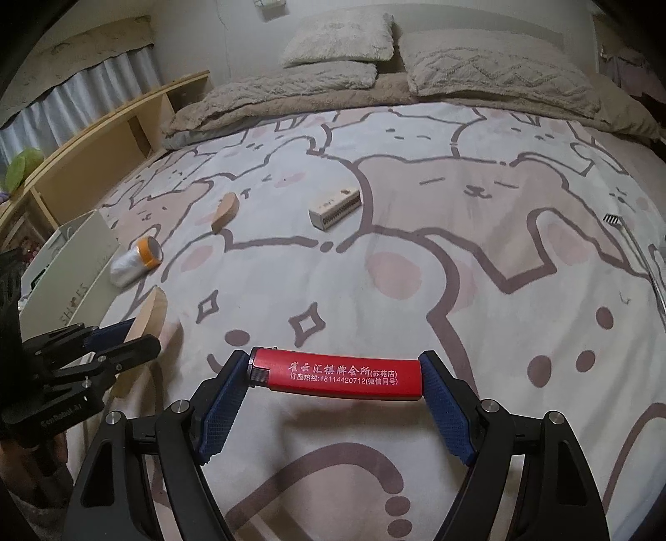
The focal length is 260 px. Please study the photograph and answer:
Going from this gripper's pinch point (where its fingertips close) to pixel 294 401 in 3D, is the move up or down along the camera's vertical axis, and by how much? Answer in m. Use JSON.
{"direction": "down", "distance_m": 0.031}

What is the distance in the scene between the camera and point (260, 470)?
0.11 meters

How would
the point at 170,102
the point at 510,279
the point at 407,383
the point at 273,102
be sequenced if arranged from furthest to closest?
the point at 170,102
the point at 273,102
the point at 510,279
the point at 407,383

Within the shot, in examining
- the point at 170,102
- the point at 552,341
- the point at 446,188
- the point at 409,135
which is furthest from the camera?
the point at 170,102

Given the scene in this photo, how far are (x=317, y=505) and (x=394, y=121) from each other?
57.2 centimetres

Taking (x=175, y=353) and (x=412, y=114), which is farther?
(x=412, y=114)

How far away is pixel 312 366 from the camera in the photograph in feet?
0.35

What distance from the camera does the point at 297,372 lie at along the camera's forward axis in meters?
0.10

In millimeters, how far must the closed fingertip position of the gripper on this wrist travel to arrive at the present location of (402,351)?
44

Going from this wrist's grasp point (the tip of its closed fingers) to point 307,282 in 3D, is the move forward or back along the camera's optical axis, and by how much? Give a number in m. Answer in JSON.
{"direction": "forward", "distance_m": 0.074}

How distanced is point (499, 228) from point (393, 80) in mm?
641

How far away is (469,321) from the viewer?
5.86 inches

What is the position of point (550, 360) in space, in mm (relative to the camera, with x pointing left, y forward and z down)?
(-134, 114, 46)

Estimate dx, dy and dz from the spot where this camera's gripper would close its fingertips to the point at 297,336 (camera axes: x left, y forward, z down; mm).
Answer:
(27, 41, -2)

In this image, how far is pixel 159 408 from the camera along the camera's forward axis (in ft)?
0.49

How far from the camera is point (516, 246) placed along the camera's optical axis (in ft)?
0.59

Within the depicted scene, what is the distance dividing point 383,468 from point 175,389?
6.21 inches

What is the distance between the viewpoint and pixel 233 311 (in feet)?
0.65

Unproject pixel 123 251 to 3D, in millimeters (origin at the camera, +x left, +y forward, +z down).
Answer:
(321, 289, -52)

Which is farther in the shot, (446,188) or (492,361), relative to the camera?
(446,188)

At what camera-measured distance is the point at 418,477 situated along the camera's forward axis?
97 millimetres

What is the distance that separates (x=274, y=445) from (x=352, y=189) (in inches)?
9.36

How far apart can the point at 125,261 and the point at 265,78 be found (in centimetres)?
74.9

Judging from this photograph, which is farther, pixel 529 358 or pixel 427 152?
pixel 427 152

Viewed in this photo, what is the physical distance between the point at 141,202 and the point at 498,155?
780 mm

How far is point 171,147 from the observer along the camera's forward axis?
0.77 metres

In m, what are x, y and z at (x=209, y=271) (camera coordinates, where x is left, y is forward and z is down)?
(0.132, 0.245, -0.015)
